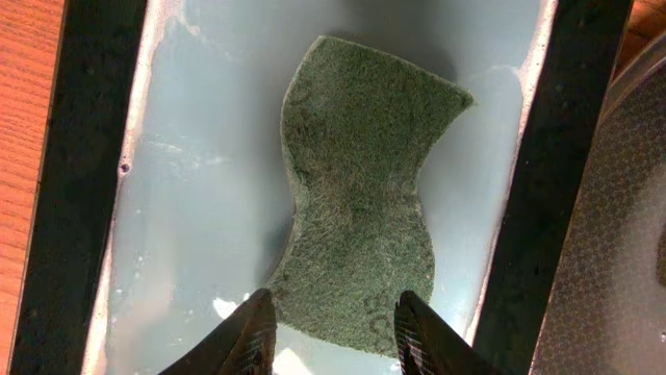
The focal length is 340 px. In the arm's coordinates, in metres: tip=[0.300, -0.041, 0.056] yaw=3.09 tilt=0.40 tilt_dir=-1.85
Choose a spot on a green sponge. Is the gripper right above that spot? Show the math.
Green sponge: pixel (359, 188)
Where the gripper would land: (323, 265)
Error right in the picture ≈ 0.014 m
Error up in the picture ≈ 0.032 m
Picture right, in the arm's axes = (cos(yaw), sin(yaw)) = (cos(3.09), sin(3.09)) = (-0.999, 0.052)
Picture up, in the arm's axes = (-sin(yaw), cos(yaw)) = (-0.052, -0.999)
Move = error right × picture right + error up × picture up = 0.014 × (-0.999, 0.052) + 0.032 × (-0.052, -0.999) = (-0.016, -0.031) m
New position = tip + move = (0.300, -0.041) + (-0.016, -0.031) = (0.284, -0.072) m
Length of the move = √((-0.016)² + (-0.031)²) = 0.035 m
Lined up (within 0.02 m)? 0.035 ≥ 0.02, so no
